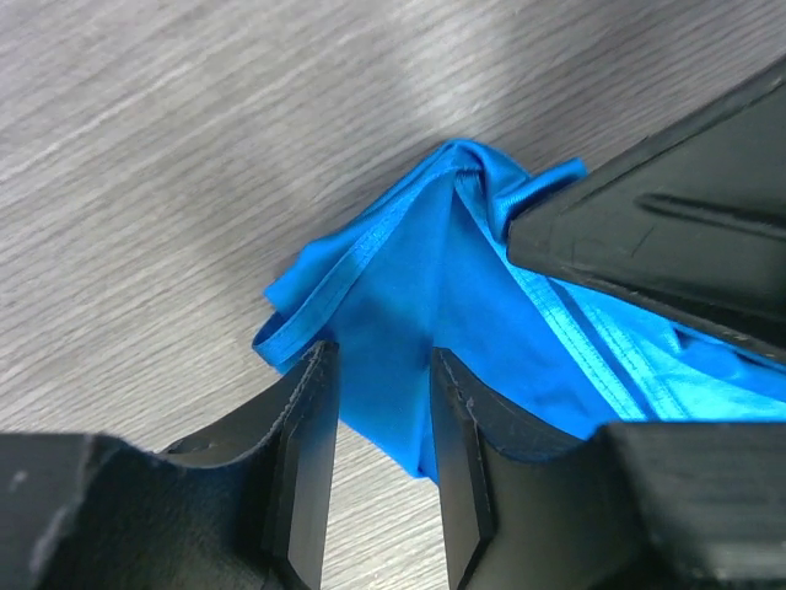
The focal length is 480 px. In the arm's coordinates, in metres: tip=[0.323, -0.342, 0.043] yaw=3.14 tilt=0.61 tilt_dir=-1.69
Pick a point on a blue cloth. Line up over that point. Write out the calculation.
Blue cloth: at (415, 277)
Where the gripper would land: (380, 339)
Error right in the picture ≈ 0.012 m
Error up in the picture ≈ 0.022 m
Picture right, in the arm's axes = (cos(yaw), sin(yaw)) = (cos(3.14), sin(3.14)) = (-1.000, 0.002)
Picture up, in the arm's axes = (-sin(yaw), cos(yaw)) = (-0.002, -1.000)
Move = error right * picture right + error up * picture up = 0.012 * (-1.000, 0.002) + 0.022 * (-0.002, -1.000) = (-0.012, -0.022) m
Goal = tip + move = (0.323, -0.342) + (-0.012, -0.022) = (0.311, -0.364) m
Length of the move = sqrt((-0.012)^2 + (-0.022)^2) = 0.025 m
Lined up before the move (within 0.02 m)? 0.025 >= 0.02, so no
